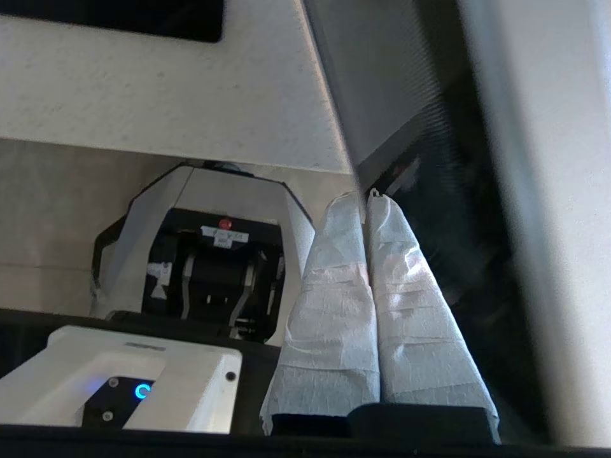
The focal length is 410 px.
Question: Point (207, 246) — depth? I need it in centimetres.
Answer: 104.1 cm

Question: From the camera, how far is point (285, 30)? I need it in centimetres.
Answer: 35.2 cm

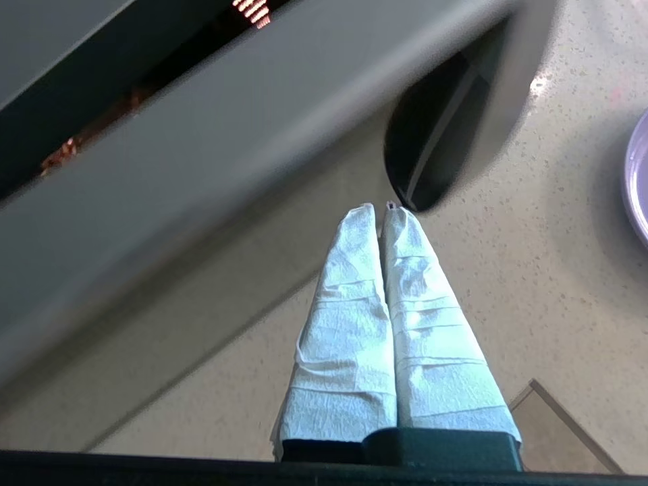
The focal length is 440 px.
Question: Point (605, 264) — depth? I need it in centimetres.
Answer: 37.8 cm

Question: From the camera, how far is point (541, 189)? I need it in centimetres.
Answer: 38.8 cm

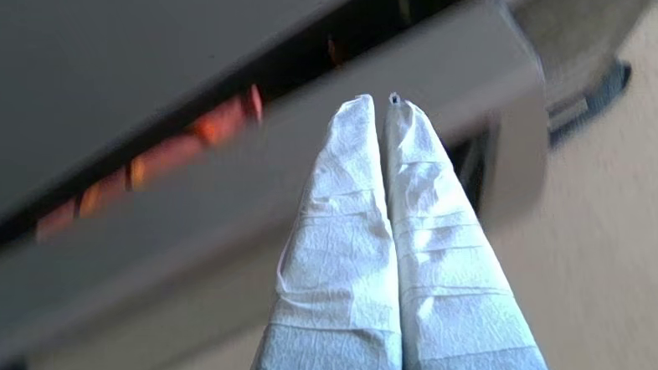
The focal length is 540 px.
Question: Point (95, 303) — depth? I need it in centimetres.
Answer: 19.1 cm

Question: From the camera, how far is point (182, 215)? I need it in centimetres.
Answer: 18.5 cm

